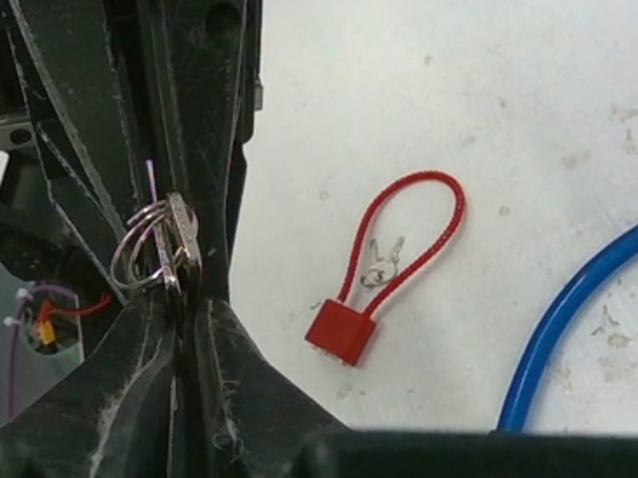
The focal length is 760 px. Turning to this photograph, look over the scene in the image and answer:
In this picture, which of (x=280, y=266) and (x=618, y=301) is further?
(x=280, y=266)

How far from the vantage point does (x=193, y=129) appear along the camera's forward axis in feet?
0.52

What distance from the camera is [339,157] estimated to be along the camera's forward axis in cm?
55.3

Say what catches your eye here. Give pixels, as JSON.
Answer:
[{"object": "key rings", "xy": [157, 242]}]

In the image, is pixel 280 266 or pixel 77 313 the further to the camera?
pixel 77 313

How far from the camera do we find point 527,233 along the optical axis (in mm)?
464

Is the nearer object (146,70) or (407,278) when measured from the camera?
(146,70)

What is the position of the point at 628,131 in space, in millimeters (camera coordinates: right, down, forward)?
(174, -62, 464)

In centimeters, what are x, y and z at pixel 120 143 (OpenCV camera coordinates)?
(-4.2, -2.0, 15.4)

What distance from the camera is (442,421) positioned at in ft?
1.44

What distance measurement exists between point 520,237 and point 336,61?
0.21 metres

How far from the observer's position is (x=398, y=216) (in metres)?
0.51

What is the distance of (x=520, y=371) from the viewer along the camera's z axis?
0.42 m

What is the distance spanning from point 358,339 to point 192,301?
1.079 ft

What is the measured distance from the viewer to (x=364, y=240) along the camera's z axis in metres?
0.51

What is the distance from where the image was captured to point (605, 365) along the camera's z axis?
0.41m

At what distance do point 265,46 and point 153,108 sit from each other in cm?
49.7
